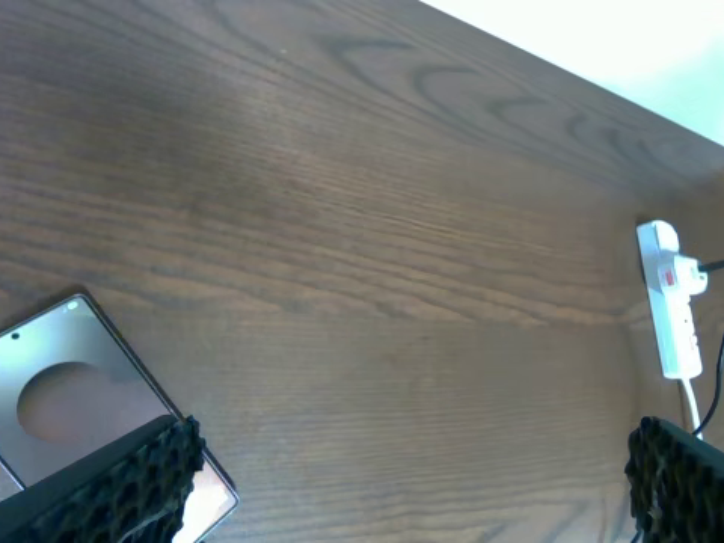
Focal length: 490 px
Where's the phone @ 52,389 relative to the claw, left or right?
left
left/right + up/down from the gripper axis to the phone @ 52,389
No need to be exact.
204 millimetres to the left, 107 millimetres down
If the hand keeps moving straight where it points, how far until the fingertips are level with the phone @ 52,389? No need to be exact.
approximately 144 millimetres
